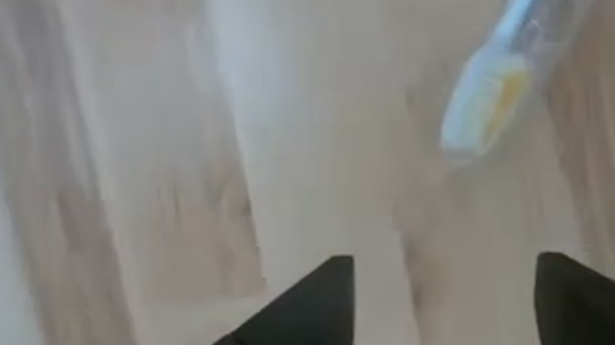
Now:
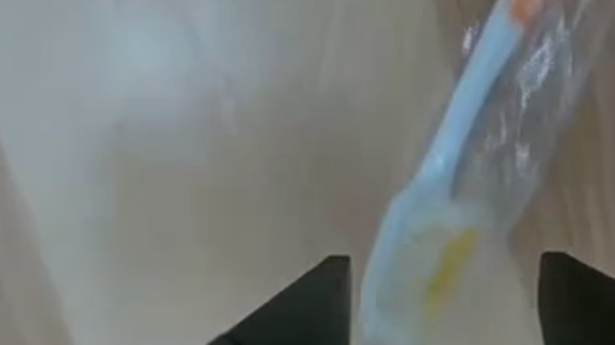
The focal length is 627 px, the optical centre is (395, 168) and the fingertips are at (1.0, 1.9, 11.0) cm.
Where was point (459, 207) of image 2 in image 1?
[516, 56]
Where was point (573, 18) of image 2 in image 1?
out of view
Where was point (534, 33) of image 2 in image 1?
out of view
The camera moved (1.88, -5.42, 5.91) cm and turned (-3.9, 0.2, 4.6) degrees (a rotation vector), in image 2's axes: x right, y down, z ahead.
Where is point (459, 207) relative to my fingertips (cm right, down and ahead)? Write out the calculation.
In image 1: (516, 56)
Lens distortion: small
With the camera's turn undone = (516, 56) rotated by (3.9, -0.2, -4.6) degrees = (504, 2)
Shift in y = 2 − 207 = -205 px
Pixels from centre = 2 − 168 = -166 px
Depth = (focal length × move down − pixels from centre × move ahead) ÷ shift = (627 × (-5.42) − (-166) × 5.91) ÷ (-205) = (-3398.34 − (-981.06)) ÷ (-205) = -2417.28 ÷ (-205) = 11.8 cm
Right of the camera = (x − centre x) × depth ÷ focal length = (459 − 395) × 11.8 ÷ 627 = 1.2 cm
Down from the camera = (y − centre y) × depth ÷ focal length = (207 − 168) × 11.8 ÷ 627 = 0.7 cm
From the fingertips = (right, down, depth) − fingertips = (1.2, 0.7, 11.8) − (1.0, 1.9, 11.0) = (0.2, -1.2, 0.8) cm
If I closed now, would that point be between the fingertips? maybe
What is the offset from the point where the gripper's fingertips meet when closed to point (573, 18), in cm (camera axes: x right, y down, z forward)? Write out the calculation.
In image 1: out of view, so can't triangulate
Depth by eye ≈ 12.2 cm
Right of the camera = (x − centre x) × depth ÷ focal length = (573 − 395) × 12.2 ÷ 627 = 3.5 cm
Down from the camera = (y − centre y) × depth ÷ focal length = (18 − 168) × 12.2 ÷ 627 = -2.9 cm
From the fingertips = (right, down, depth) − fingertips = (3.5, -2.9, 12.2) − (1.0, 1.9, 11.0) = (2.5, -4.8, 1.2) cm
If I closed now, would that point be between the fingertips? no
